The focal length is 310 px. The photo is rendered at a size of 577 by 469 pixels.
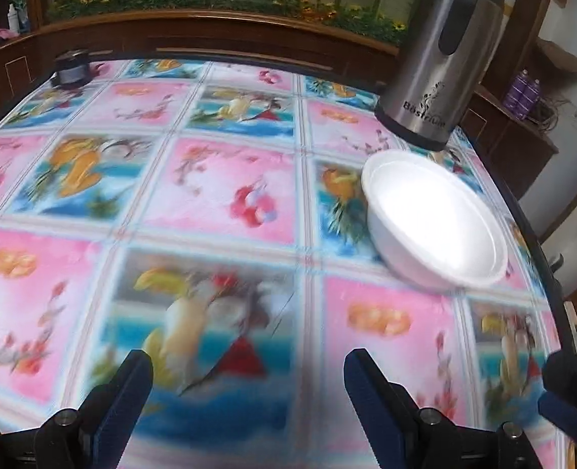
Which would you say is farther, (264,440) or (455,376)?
(455,376)

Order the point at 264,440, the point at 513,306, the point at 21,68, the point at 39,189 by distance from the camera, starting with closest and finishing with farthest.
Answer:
1. the point at 264,440
2. the point at 39,189
3. the point at 513,306
4. the point at 21,68

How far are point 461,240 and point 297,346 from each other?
7.90 inches

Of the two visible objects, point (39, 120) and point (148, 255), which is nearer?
point (148, 255)

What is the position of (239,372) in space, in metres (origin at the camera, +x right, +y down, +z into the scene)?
(-0.028, 0.081, 0.170)

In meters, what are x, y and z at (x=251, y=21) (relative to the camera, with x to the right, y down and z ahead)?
(-0.102, -0.760, 0.913)

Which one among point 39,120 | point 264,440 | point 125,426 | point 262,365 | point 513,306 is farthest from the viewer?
point 39,120

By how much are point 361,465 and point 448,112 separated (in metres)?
0.42

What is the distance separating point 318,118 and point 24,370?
0.41 meters

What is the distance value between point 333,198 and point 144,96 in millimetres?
283

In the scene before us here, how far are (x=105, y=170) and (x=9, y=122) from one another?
0.24 meters

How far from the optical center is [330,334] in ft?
0.66

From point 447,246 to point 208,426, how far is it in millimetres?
265

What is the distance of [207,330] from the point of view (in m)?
0.18

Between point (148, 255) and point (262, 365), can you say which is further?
point (148, 255)

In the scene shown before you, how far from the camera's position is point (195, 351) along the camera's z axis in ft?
0.56

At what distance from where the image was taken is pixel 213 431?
144 millimetres

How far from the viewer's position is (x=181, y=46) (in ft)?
3.17

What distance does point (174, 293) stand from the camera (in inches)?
7.61

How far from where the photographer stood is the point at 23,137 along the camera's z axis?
27.1 cm

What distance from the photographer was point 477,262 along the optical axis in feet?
0.85

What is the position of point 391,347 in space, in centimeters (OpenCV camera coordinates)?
(7.5, 7.8, 20.3)

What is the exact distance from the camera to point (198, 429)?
0.467ft
